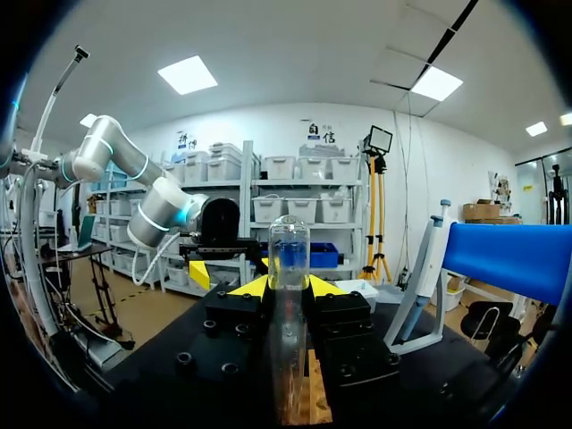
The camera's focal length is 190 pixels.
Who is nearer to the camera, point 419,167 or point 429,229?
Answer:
point 429,229
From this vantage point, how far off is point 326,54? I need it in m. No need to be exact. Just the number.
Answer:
1.4
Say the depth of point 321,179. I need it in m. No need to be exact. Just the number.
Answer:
1.8
